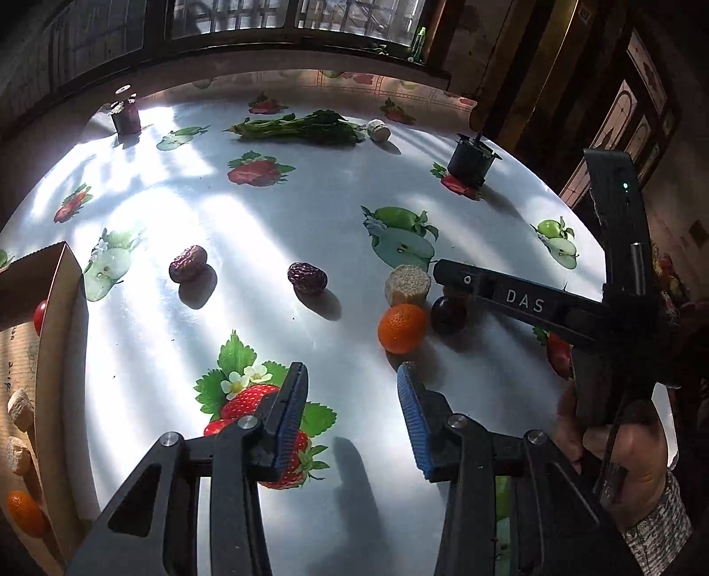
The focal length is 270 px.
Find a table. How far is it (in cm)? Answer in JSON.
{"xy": [309, 212], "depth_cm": 23.4}
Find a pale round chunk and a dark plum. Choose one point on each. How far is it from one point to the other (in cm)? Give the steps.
Pale round chunk: pixel (408, 286), depth ≈ 17.9 cm
Dark plum: pixel (448, 314), depth ≈ 17.8 cm
Gap in the image plane ≈ 3.4 cm
Depth gap = 17.9 - 17.8 = 0.1 cm
Total distance = √(gap in the image plane² + depth gap²) = √(3.4² + 0.1²) = 3.4 cm
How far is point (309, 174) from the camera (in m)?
0.272
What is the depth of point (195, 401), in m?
0.128
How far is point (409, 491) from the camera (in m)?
0.122
